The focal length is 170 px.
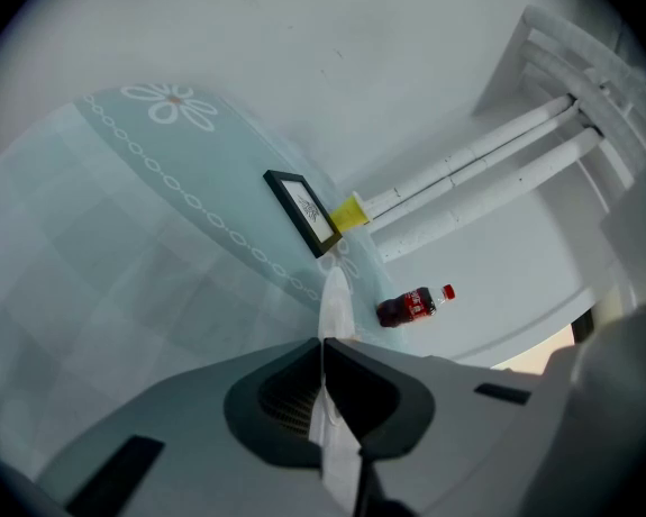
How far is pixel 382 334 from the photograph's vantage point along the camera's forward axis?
327 mm

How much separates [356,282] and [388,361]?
0.260 meters

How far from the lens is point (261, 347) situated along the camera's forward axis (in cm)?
12.3

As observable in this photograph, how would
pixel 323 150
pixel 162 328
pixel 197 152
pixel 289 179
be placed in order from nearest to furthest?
1. pixel 162 328
2. pixel 197 152
3. pixel 289 179
4. pixel 323 150

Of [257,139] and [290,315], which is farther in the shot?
[257,139]

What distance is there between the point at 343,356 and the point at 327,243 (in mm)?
205

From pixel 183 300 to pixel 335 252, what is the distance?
25.7 cm

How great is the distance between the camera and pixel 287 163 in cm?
32.7

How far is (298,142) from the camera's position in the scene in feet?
1.918

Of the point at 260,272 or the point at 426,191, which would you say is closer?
the point at 260,272

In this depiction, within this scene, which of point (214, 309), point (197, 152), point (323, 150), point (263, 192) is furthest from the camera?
point (323, 150)

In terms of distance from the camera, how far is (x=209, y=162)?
15.9 centimetres

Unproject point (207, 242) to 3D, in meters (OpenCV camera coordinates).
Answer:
(-0.097, -0.014, 0.125)

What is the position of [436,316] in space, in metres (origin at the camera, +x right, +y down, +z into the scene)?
(0.510, 0.258, 0.665)

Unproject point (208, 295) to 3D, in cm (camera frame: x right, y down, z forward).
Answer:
(-8.4, 2.7, 10.9)

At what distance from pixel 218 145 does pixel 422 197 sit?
655mm

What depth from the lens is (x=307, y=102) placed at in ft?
1.481

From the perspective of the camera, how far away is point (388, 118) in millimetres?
581

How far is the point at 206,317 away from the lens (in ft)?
0.328

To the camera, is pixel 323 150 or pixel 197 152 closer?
pixel 197 152

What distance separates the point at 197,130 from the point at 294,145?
1.069 feet

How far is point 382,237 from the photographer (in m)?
0.649

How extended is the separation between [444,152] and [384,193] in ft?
2.221
